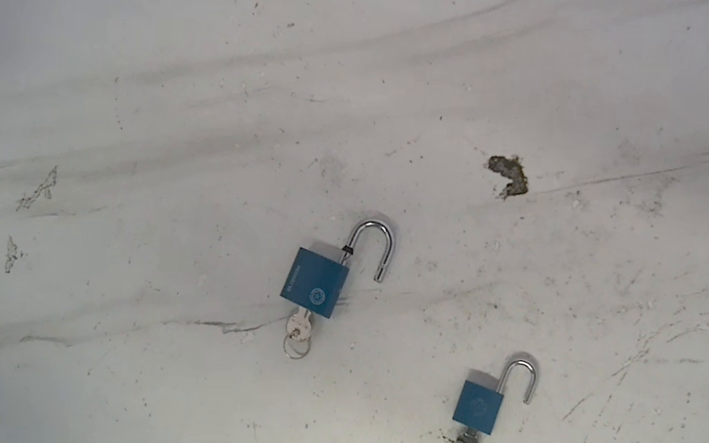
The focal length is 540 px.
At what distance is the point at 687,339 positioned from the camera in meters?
0.296

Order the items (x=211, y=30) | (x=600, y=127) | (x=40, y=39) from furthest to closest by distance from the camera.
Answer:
(x=40, y=39) > (x=211, y=30) > (x=600, y=127)

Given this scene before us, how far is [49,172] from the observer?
46.2 cm

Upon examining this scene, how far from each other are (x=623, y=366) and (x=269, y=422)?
22.7 cm

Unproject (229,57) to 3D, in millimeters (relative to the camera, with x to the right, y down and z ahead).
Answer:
(-95, -114, 438)

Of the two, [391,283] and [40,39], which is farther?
[40,39]

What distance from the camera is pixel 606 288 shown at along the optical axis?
12.44 inches

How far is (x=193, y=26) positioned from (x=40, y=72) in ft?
0.482

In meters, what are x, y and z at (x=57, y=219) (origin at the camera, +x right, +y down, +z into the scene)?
(-0.237, 0.002, 0.448)

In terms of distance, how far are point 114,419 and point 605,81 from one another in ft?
1.320

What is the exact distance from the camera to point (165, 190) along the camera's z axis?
425 mm

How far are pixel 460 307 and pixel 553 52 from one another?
16.8 cm

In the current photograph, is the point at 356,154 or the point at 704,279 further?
the point at 356,154

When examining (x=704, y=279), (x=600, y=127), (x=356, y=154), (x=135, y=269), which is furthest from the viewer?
(x=135, y=269)

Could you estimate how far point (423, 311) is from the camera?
13.54 inches

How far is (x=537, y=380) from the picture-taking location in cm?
31.2

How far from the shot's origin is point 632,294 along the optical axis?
1.020 ft

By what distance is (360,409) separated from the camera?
1.111 ft

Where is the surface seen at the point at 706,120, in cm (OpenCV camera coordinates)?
(21.2, -5.5, 32.6)

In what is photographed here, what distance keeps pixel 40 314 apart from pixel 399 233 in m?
0.292

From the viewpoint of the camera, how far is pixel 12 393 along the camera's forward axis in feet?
1.373

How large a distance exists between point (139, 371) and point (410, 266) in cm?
21.2
